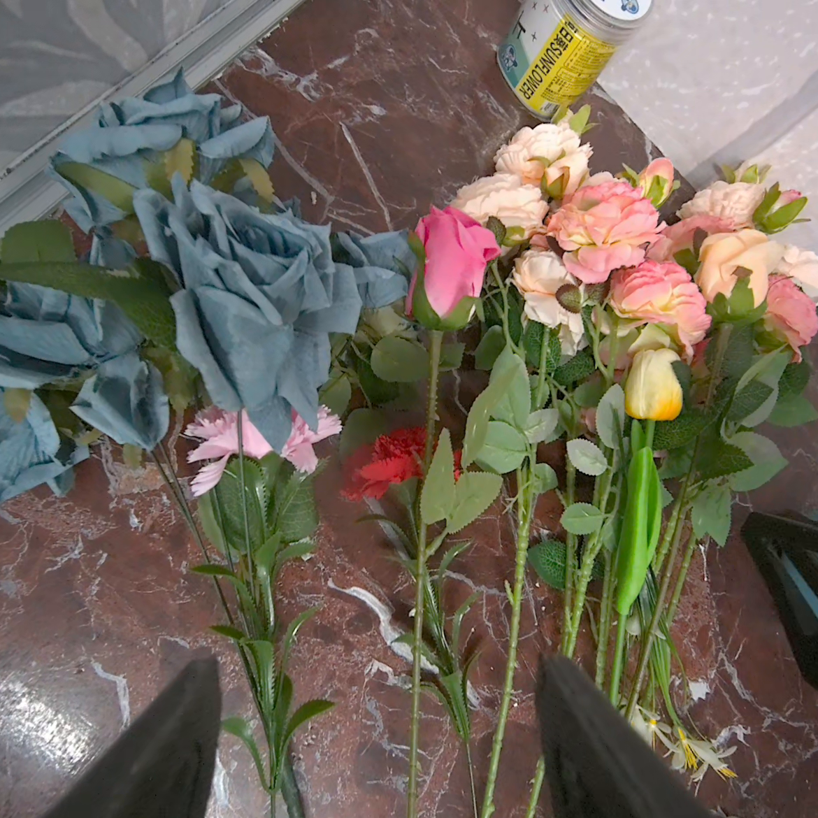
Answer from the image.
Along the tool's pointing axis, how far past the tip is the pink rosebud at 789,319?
Approximately 10.9 inches.
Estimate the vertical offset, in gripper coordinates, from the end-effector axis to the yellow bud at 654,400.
Go 1.4 inches down.
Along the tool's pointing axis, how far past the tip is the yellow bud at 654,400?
Approximately 8.1 inches.
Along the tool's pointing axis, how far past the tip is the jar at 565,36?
Approximately 14.5 inches.
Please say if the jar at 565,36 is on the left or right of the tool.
From what I can see, right.
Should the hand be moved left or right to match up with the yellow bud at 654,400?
It's right for the yellow bud at 654,400.
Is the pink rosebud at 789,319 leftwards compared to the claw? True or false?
False.
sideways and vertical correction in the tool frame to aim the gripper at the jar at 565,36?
It's 5.5 inches right and 6.6 inches up.
